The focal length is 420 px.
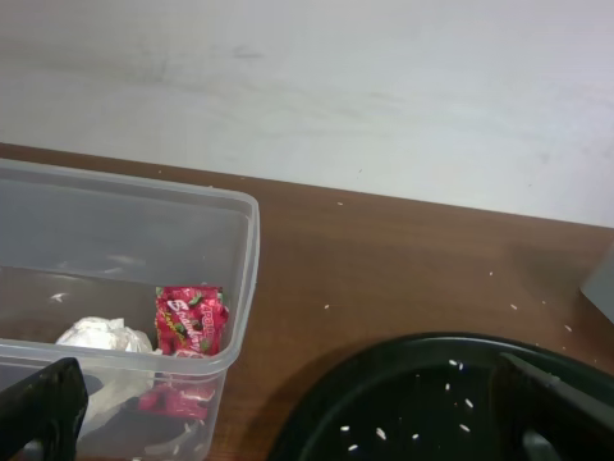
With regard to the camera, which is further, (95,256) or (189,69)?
(189,69)

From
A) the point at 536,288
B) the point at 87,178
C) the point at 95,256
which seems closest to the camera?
the point at 87,178

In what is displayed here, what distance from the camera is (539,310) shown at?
0.450 metres

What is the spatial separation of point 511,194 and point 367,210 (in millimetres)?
243

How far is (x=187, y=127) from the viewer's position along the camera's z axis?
584mm

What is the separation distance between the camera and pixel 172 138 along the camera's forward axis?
0.591 m

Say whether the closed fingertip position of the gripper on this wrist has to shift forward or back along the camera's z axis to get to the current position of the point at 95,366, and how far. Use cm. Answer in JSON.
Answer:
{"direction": "forward", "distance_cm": 8.2}

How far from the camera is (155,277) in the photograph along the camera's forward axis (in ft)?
1.209

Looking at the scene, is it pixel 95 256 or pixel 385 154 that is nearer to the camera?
pixel 95 256

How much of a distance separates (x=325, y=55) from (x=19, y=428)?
1.806 ft

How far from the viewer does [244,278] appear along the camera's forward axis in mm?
245

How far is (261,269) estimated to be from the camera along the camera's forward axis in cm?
42.7

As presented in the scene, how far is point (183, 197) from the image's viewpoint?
33.2 centimetres

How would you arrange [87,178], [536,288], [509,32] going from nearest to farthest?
[87,178] → [536,288] → [509,32]

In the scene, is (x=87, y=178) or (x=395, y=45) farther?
(x=395, y=45)

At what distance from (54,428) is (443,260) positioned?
0.477 metres

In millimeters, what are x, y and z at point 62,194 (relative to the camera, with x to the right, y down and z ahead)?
(-198, -29, 326)

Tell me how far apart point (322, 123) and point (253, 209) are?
1.013ft

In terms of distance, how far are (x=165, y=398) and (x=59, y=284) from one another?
0.697 feet

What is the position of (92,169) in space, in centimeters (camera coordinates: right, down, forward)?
(-29.5, -8.3, 55.7)

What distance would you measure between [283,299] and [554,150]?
1.604 ft

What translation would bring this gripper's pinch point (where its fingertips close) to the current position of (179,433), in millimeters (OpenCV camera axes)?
(-63, 75, 123)

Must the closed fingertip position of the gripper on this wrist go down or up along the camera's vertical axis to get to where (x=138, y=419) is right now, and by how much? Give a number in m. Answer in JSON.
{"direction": "down", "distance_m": 0.061}

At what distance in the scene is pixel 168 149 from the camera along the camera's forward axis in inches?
23.57

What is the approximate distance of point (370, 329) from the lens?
0.376m

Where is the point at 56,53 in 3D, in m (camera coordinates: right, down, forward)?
(-0.329, -0.233, 0.529)

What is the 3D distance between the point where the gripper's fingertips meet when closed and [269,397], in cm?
21.7
